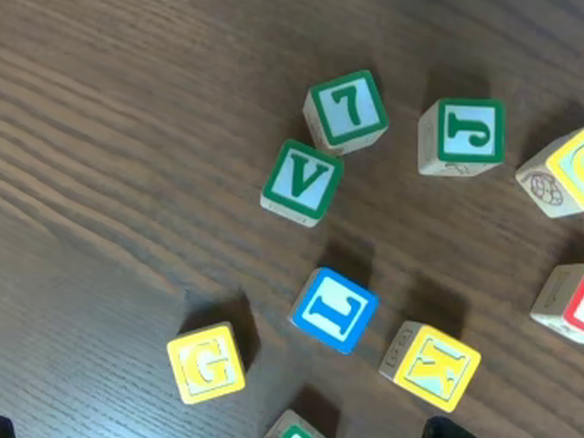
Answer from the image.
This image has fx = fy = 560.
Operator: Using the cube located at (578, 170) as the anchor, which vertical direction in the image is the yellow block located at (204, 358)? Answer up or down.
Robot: down
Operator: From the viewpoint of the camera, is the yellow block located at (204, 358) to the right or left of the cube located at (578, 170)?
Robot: left
